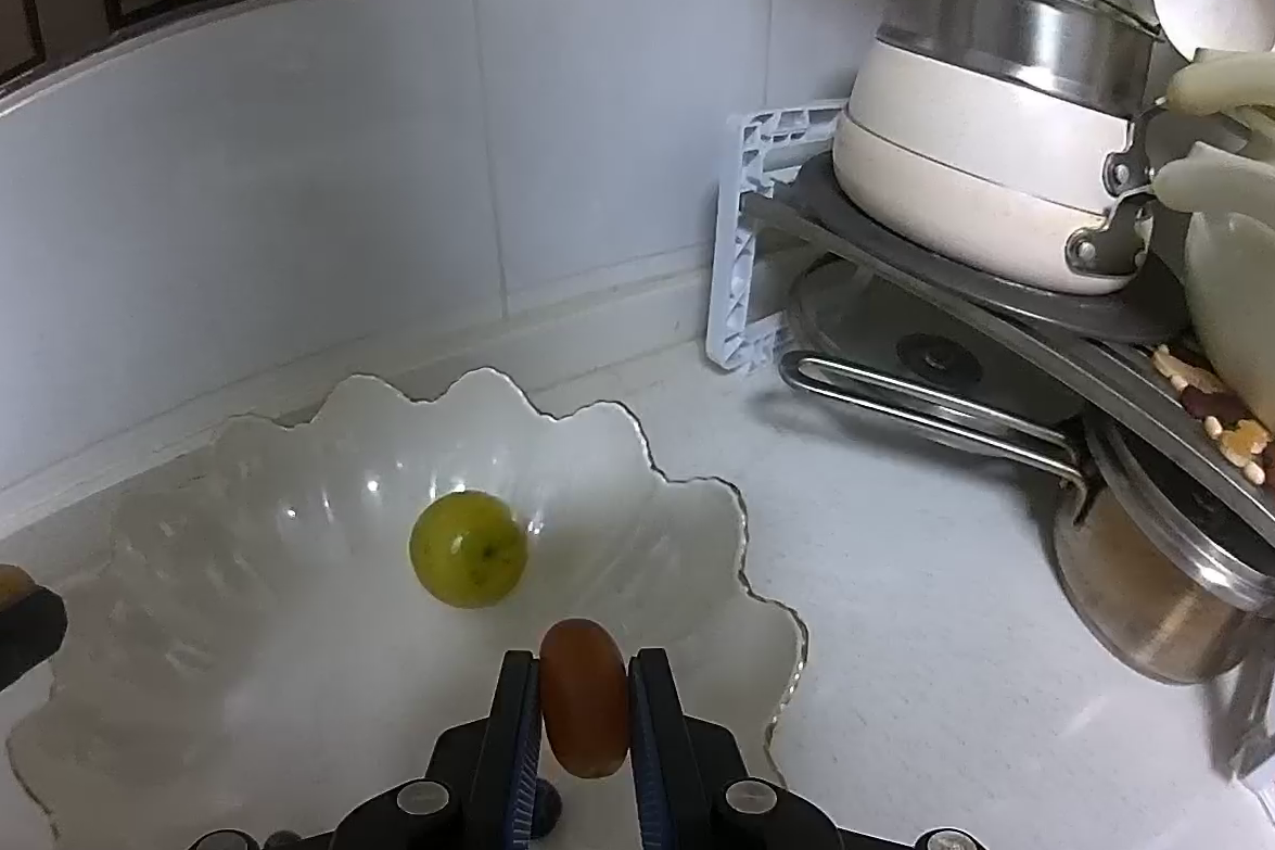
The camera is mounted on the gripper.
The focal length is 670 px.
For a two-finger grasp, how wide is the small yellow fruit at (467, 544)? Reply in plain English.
4.7 cm or so.

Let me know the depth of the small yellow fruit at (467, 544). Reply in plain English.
Estimated at 25.8 cm.

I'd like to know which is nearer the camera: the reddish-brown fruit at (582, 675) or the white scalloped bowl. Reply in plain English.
the reddish-brown fruit

